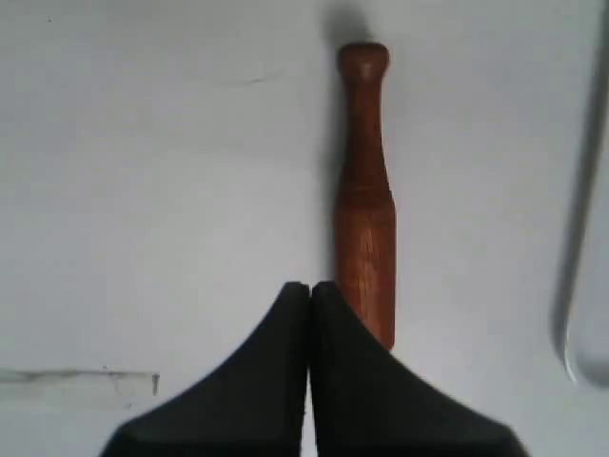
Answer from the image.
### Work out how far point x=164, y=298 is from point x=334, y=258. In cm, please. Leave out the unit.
9.5

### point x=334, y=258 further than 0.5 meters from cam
No.

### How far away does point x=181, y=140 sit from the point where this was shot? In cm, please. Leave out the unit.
24.1

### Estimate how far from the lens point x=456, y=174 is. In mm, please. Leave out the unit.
258

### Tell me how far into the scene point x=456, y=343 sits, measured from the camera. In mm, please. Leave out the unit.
277

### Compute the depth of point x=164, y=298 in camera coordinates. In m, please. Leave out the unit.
0.255

